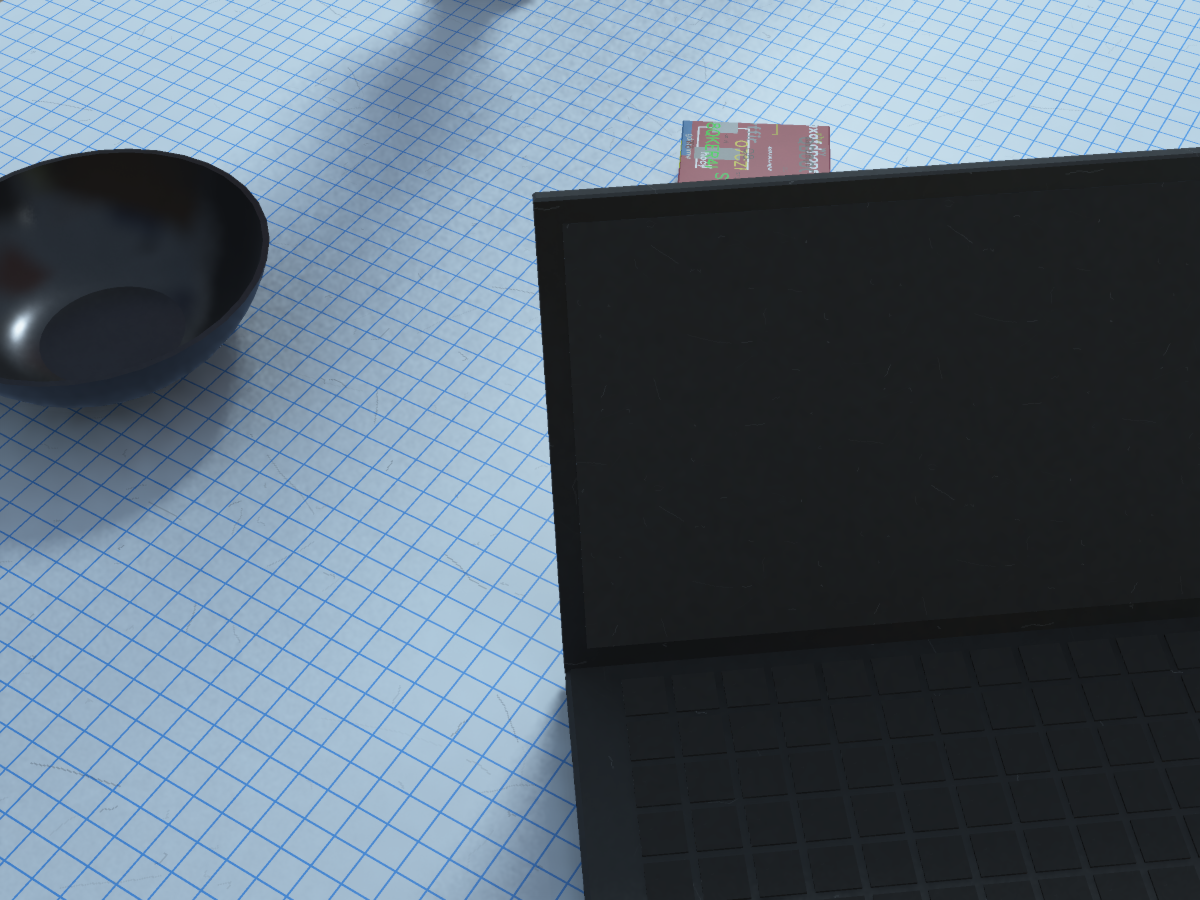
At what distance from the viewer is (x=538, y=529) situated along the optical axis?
656 mm

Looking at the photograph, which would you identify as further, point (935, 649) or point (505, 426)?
point (505, 426)

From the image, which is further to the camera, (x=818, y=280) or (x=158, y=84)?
(x=158, y=84)

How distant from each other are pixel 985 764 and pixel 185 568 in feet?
1.071

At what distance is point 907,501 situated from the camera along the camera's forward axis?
1.872 feet

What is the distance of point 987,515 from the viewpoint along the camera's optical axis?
22.68 inches

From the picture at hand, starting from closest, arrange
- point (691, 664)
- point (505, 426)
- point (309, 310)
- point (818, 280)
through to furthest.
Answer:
1. point (818, 280)
2. point (691, 664)
3. point (505, 426)
4. point (309, 310)

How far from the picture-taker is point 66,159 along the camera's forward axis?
2.461ft

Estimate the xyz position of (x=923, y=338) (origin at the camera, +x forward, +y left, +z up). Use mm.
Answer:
(540, -112, 39)

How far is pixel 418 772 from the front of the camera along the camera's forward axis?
578mm

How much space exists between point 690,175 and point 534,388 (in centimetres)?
14.4

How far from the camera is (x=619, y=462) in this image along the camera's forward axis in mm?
553

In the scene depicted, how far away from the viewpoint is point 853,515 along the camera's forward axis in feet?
1.875

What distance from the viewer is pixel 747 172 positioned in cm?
77.4

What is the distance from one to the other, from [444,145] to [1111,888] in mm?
507

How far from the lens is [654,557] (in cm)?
57.3

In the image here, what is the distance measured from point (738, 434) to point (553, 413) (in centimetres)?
6.6

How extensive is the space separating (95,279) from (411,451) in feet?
0.644

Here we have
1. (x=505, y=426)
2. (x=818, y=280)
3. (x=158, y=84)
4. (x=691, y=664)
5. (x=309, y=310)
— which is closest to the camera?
(x=818, y=280)

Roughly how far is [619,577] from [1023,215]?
19.1cm

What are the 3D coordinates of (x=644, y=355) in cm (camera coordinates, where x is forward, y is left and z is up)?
(53.5, -1.5, 3.2)

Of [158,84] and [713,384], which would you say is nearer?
[713,384]

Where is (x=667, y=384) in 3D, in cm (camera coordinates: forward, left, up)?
(54.1, -2.3, 2.3)
